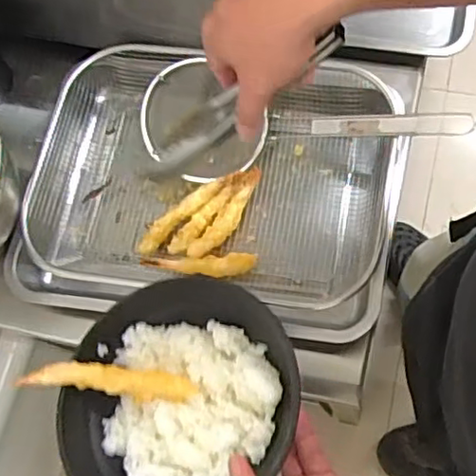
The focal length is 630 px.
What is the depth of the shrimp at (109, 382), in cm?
46.7
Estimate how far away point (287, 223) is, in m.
0.63
